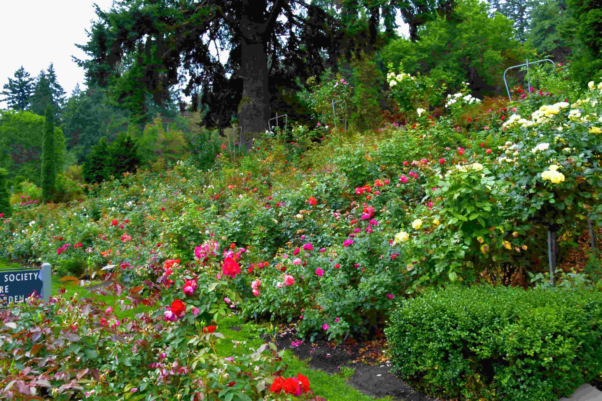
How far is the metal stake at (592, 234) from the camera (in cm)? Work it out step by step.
Edges: (590, 219), (595, 254)
Actual span ≈ 30.3 cm
Apparent span = √((595 − 590)² + (254 − 219)²) = 35 px
Focal length ≈ 440 px
Distance from the camera = focal length × actual span ÷ apparent span = 440 × 30.3 ÷ 35 = 380.9 cm
